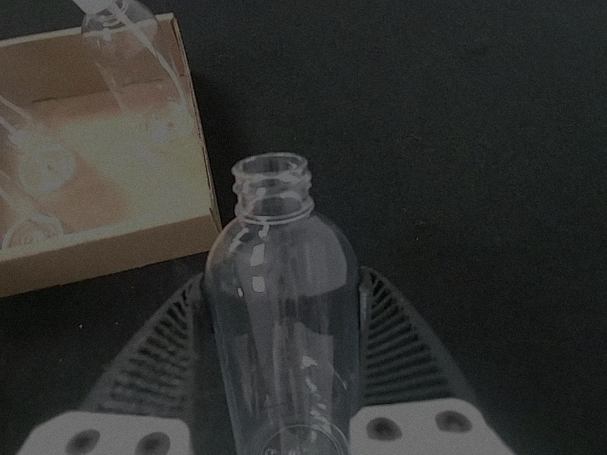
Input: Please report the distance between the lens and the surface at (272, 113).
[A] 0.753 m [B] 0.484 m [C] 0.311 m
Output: [C] 0.311 m
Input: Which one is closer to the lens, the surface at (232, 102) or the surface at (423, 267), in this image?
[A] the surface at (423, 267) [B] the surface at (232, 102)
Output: [A] the surface at (423, 267)
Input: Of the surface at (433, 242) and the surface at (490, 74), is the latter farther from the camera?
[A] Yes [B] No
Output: [A] Yes
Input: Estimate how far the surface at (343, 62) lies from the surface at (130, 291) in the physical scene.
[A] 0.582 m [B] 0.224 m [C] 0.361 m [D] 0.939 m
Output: [B] 0.224 m
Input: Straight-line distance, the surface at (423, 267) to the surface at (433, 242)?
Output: 0.019 m.
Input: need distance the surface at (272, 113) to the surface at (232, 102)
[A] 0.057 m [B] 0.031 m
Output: [B] 0.031 m
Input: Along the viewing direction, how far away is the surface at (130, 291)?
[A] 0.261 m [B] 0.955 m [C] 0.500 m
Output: [A] 0.261 m
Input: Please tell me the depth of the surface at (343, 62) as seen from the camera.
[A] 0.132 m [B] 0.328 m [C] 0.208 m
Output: [B] 0.328 m
